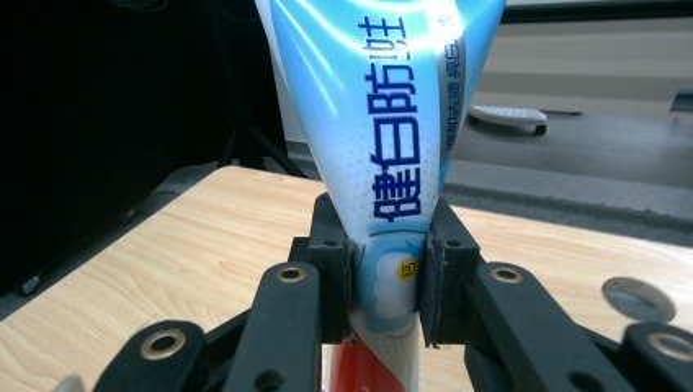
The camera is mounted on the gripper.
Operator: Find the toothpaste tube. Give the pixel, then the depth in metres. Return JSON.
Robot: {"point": [384, 164], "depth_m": 0.08}
